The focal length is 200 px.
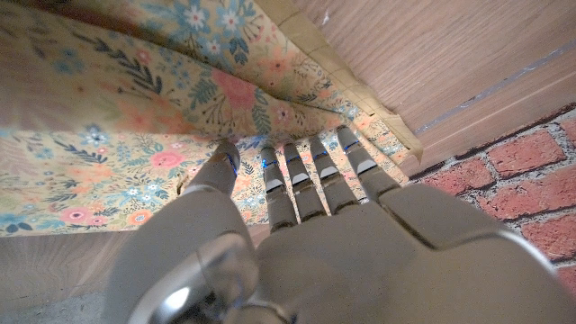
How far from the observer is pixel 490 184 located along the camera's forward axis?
0.402 m

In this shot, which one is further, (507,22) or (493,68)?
(493,68)

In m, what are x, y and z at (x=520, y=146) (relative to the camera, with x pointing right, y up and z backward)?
(0.419, 0.034, -0.354)

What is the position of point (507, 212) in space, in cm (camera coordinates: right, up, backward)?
(43.1, -8.1, -38.6)

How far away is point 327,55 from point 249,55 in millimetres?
42

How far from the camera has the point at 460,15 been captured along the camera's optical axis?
112mm

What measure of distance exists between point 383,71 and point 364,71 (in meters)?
0.016

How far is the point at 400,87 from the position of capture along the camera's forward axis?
150 mm

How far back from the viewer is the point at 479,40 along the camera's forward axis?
13.2 centimetres

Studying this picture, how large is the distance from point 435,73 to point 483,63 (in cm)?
4.4

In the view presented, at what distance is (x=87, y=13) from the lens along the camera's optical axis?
6.7cm

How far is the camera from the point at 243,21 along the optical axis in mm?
83

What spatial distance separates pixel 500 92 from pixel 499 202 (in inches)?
12.41

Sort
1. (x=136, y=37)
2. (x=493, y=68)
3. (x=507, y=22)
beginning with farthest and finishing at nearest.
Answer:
(x=493, y=68)
(x=507, y=22)
(x=136, y=37)

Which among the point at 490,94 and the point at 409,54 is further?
the point at 490,94

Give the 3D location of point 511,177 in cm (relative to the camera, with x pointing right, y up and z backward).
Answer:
(43.7, -1.8, -38.4)

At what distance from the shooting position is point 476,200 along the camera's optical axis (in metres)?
0.417

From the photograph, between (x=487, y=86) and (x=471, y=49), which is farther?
(x=487, y=86)

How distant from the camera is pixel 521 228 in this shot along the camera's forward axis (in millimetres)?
380

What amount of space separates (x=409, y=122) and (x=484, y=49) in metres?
0.069

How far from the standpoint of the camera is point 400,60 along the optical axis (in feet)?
0.421

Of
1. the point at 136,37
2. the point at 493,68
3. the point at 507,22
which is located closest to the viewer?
the point at 136,37

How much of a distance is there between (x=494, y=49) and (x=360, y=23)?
0.395 feet
